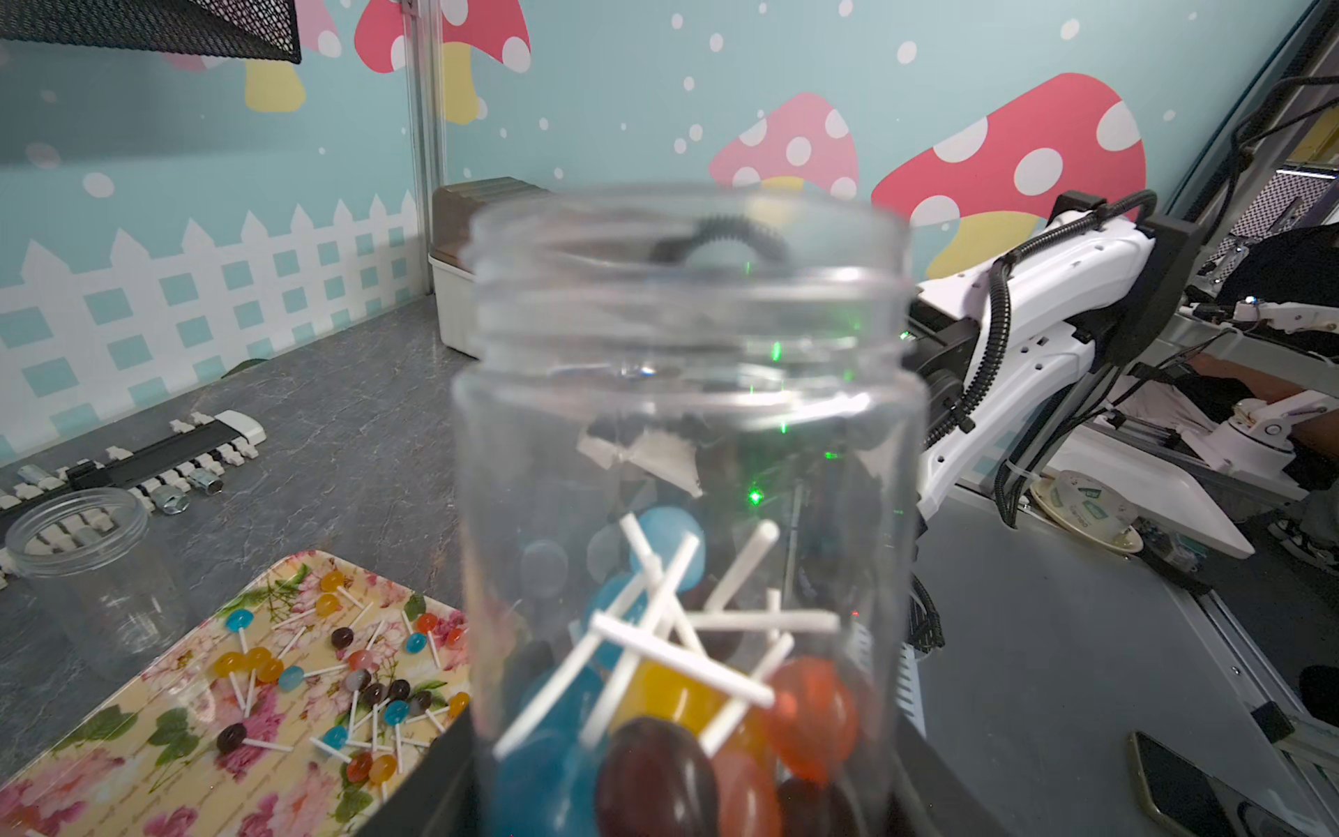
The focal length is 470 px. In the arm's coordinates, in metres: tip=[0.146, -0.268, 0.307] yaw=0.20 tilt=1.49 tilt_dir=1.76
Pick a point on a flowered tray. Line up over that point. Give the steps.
Flowered tray: pixel (137, 774)
Spot straight below the gripper: (676, 670)
Gap right in the picture ≈ -0.263 m
Gap up in the picture ≈ 0.072 m (as if seen from straight overhead; perspective puts the point's pixel below the landing spot)
Picture right, in the arm's axes = (cos(yaw), sin(yaw)) = (cos(0.20), sin(0.20)) = (0.980, 0.199)
Picture up, in the arm's axes = (-sin(yaw), cos(yaw)) = (-0.199, 0.980)
Move = gap right * picture right + gap up * picture up = -0.263 * (0.980, 0.199) + 0.072 * (-0.199, 0.980) = (-0.272, 0.018) m
New position = tip + move = (0.146, -0.268) + (-0.272, 0.018) = (-0.126, -0.250) m
Distance to move = sqrt((-0.272)^2 + 0.018^2) = 0.273 m
Lined up before moving (within 0.02 m)? 0.273 >= 0.02, so no
